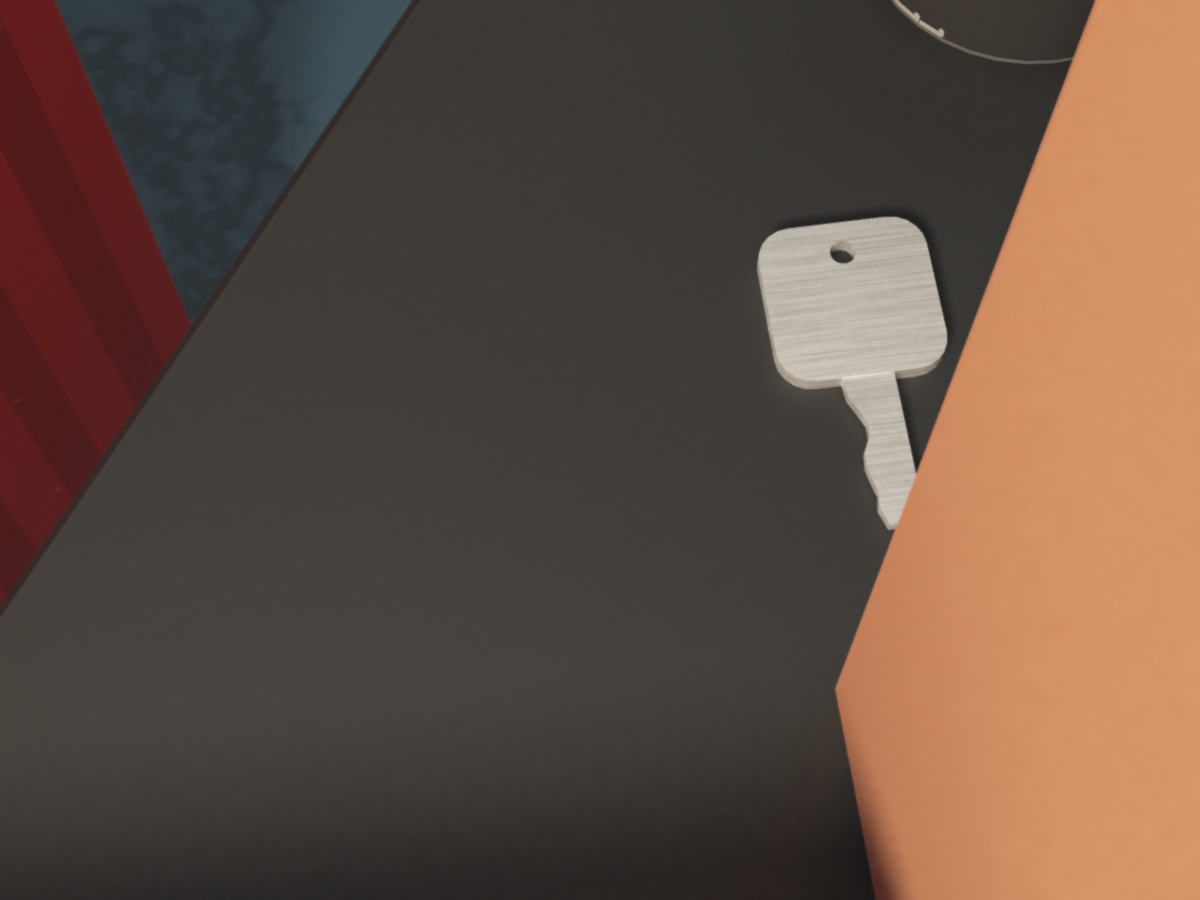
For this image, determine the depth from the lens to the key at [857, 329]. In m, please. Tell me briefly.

Approximately 0.306 m.

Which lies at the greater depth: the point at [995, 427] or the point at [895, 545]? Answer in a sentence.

The point at [895, 545] is further.

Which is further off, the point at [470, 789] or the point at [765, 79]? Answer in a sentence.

The point at [765, 79] sits farther back.

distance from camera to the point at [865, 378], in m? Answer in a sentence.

The depth is 0.303 m.

